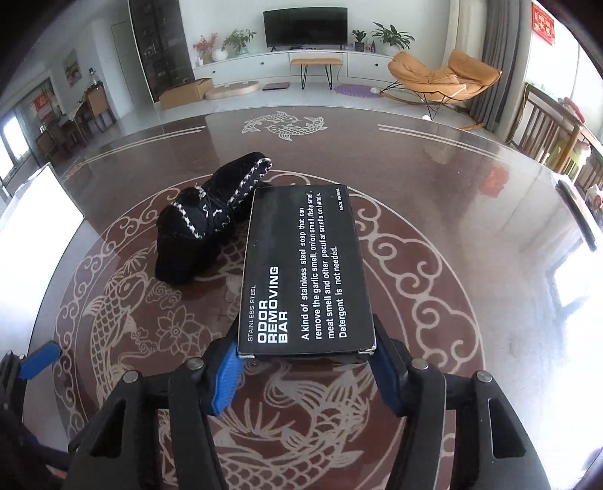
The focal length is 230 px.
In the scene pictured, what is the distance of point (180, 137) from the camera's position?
28.9 cm

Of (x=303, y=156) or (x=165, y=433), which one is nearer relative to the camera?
(x=165, y=433)

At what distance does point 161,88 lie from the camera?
6.605 feet

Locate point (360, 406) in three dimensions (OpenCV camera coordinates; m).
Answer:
(0.029, 0.078, 0.104)

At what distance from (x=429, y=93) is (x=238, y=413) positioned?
178.5 centimetres

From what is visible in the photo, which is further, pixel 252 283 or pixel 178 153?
pixel 178 153

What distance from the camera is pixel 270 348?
0.09m

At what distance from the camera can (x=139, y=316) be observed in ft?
0.44

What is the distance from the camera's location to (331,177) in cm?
20.3

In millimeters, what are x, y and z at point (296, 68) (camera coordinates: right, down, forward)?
(-93, -1982, 1803)

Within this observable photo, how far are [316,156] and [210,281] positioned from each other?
0.16 meters

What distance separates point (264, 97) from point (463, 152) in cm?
207.3

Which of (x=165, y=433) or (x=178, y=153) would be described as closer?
(x=165, y=433)

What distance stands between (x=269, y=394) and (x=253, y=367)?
0.02 metres

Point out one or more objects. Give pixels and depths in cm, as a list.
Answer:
- black box (303,271): 11.1 cm
- black knitted slipper (211,222): 12.8 cm
- table (471,188): 19.7 cm

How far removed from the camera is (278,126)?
0.27m

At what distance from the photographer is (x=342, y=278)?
10.8 centimetres

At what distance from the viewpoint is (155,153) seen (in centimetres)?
27.1
